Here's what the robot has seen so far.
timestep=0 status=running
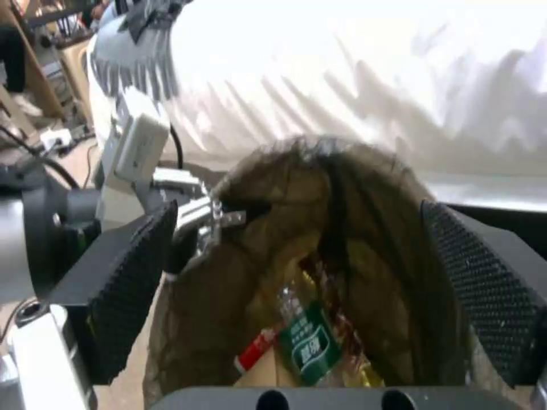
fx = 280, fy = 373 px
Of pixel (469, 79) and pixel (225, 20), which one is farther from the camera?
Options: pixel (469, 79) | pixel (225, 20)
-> pixel (225, 20)
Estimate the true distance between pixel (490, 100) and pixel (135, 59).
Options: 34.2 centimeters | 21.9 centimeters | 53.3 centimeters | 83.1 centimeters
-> 83.1 centimeters
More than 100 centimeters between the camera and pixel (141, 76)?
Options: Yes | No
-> No
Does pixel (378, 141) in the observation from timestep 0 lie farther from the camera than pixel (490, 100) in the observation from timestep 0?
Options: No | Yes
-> Yes
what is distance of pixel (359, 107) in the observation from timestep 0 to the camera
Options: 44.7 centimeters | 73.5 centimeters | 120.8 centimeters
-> 44.7 centimeters
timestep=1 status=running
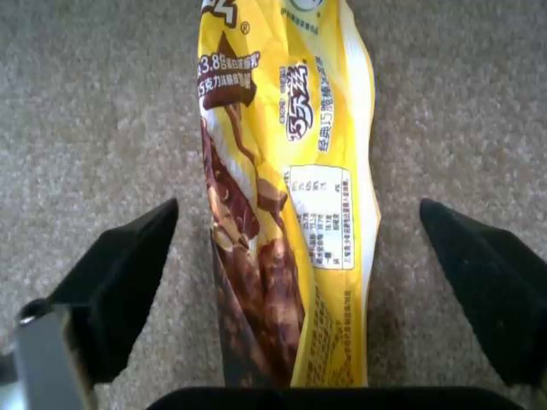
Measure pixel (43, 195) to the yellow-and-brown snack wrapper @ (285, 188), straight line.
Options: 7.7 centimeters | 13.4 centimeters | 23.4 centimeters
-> 13.4 centimeters
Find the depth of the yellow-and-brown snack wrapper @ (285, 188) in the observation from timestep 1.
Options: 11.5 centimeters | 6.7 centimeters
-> 11.5 centimeters
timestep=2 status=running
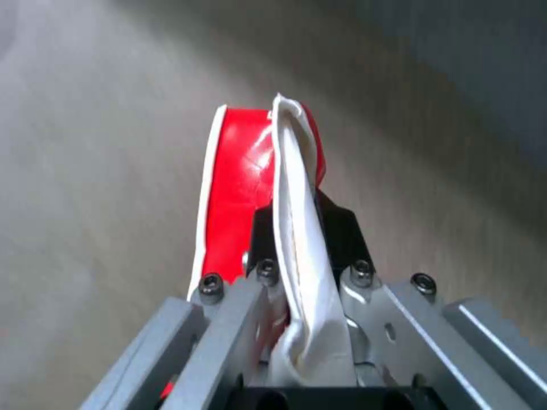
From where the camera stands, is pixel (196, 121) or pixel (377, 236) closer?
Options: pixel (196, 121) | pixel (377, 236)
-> pixel (377, 236)
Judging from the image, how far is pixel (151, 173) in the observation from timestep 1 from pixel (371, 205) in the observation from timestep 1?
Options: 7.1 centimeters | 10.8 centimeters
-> 10.8 centimeters
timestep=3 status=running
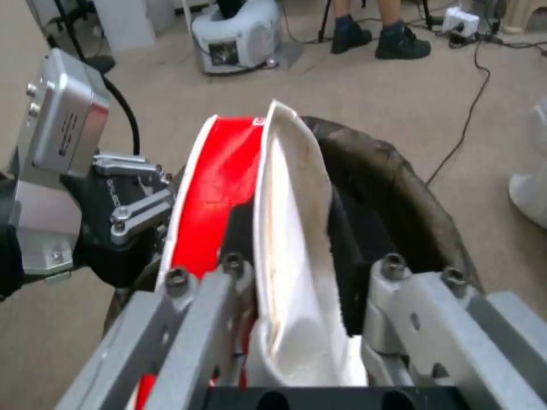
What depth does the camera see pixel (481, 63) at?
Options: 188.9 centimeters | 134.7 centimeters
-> 134.7 centimeters
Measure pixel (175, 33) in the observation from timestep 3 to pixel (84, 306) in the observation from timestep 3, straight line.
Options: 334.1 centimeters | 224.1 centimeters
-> 224.1 centimeters
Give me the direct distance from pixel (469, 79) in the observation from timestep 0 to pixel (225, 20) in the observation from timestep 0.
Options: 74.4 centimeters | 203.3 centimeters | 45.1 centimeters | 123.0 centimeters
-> 45.1 centimeters
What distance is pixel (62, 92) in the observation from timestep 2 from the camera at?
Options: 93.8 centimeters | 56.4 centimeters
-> 56.4 centimeters
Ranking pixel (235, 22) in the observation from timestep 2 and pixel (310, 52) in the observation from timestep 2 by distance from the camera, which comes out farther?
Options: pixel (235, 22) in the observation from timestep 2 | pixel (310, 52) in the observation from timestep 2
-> pixel (235, 22) in the observation from timestep 2
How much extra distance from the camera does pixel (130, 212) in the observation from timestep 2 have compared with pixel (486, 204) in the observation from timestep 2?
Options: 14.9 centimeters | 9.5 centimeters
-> 9.5 centimeters
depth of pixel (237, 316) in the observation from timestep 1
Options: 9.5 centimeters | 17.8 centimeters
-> 9.5 centimeters
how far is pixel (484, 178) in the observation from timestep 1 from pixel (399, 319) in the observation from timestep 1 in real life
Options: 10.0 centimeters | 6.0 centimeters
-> 6.0 centimeters
